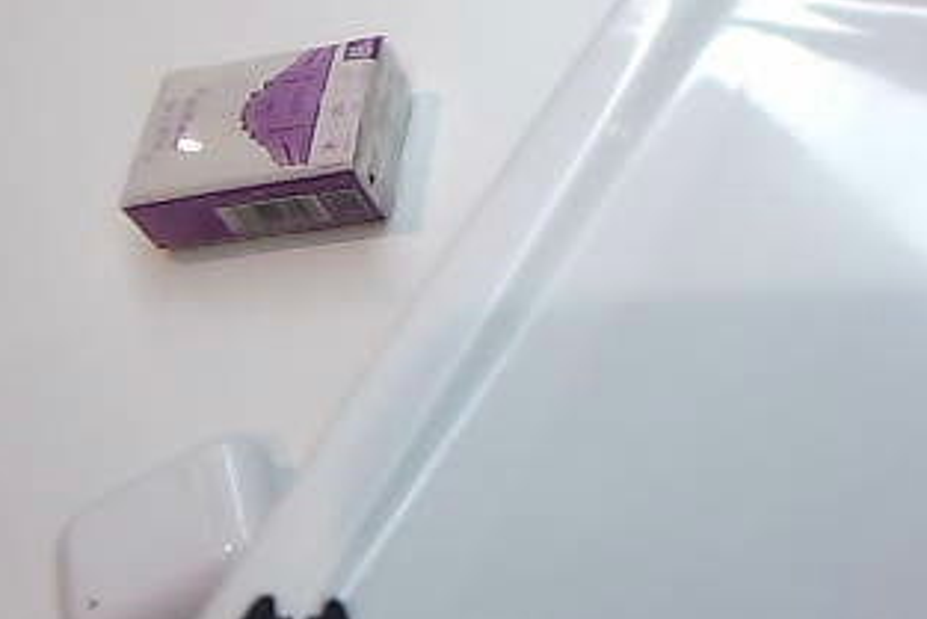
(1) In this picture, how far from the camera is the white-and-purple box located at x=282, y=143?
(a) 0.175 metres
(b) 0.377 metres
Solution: b
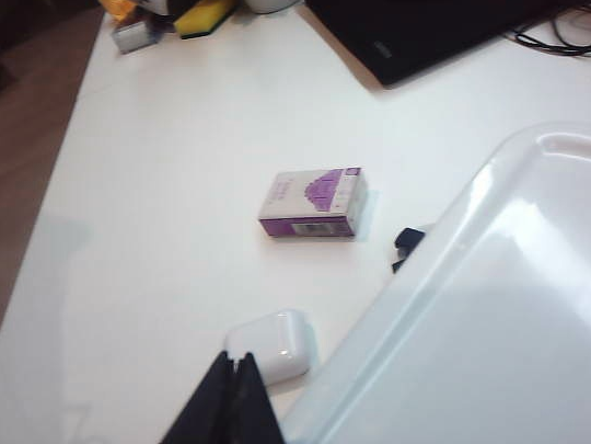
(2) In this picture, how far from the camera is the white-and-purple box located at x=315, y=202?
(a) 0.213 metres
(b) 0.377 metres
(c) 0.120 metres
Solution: b
